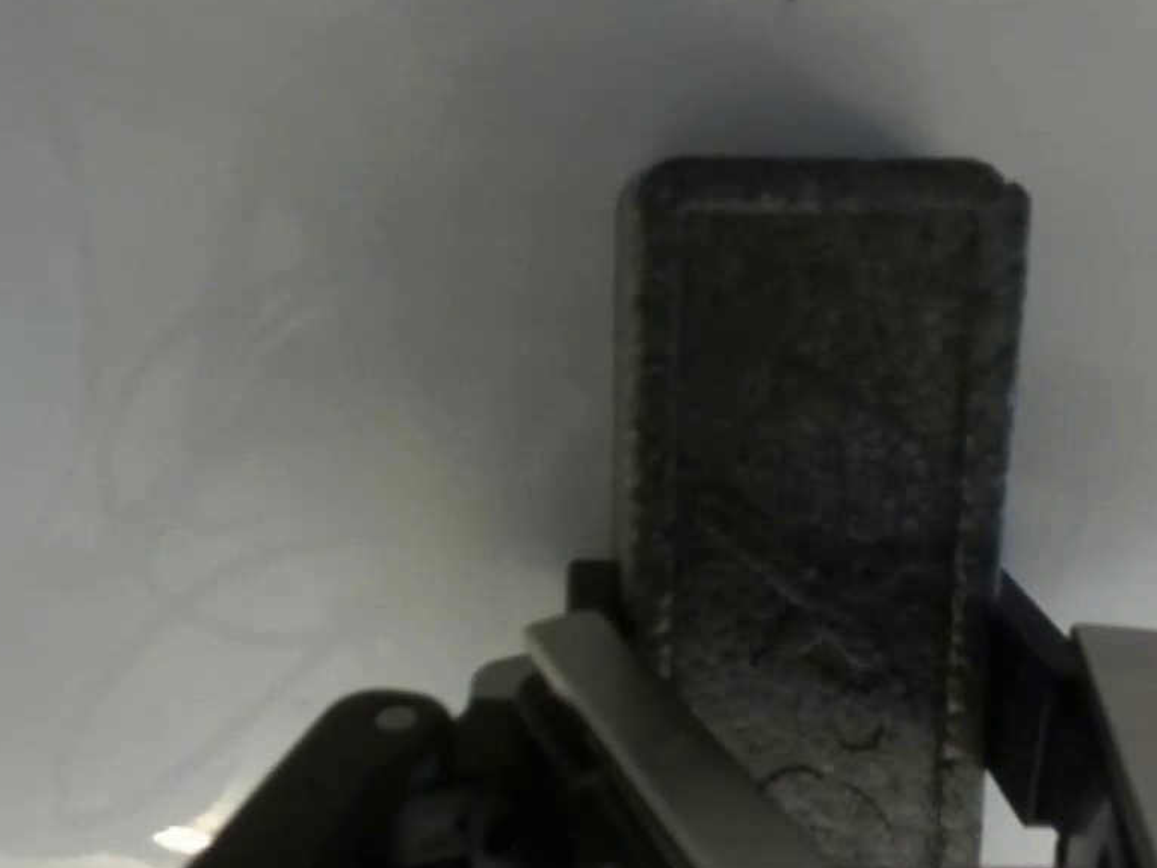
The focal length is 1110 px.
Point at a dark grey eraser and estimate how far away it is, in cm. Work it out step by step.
Position in the image: (820, 403)
Edges: (614, 511), (1002, 516)
Size in the image = √((1002 − 614)² + (516 − 511)²) = 388 px
Real size ≈ 4.9 cm
Depth = focal length × real size / size in the image = 1110 × 4.9 / 388 = 14.0 cm
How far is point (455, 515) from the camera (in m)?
0.18
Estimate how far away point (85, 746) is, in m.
0.18
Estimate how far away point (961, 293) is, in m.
0.13
